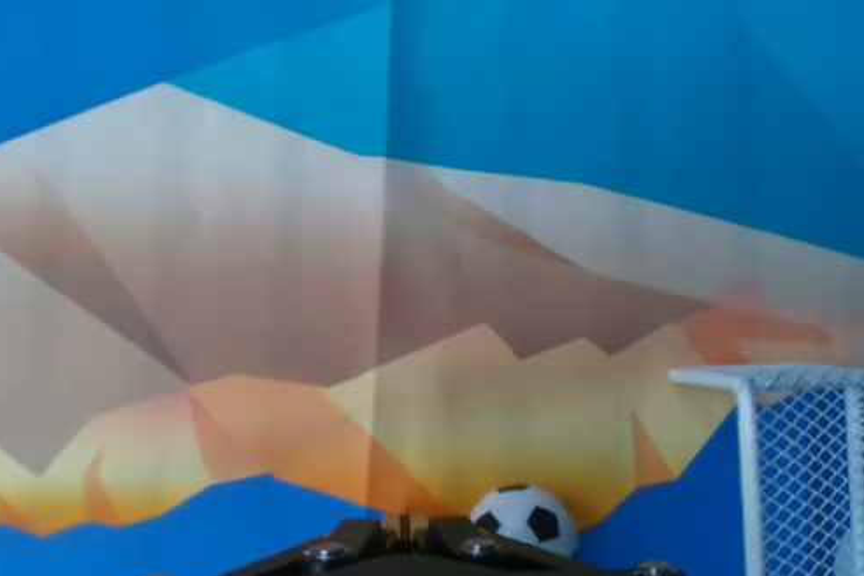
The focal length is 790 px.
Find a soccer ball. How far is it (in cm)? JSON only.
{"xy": [522, 515], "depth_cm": 22.9}
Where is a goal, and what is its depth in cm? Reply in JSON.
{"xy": [813, 406], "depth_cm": 26.2}
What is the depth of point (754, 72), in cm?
27.0
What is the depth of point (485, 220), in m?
0.26
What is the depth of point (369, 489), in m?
0.26
